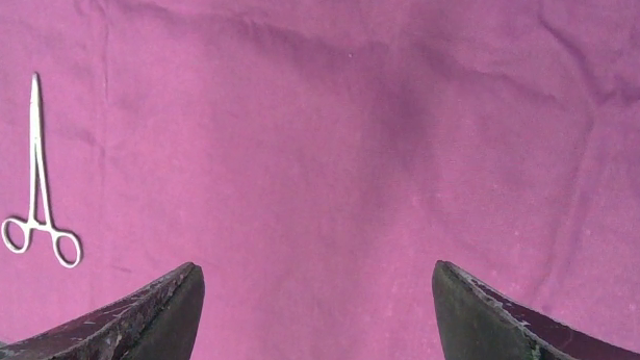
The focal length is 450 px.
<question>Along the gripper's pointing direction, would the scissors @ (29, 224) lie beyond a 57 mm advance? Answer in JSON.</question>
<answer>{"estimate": true}</answer>
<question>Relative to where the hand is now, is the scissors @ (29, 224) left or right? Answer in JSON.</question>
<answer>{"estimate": "left"}</answer>
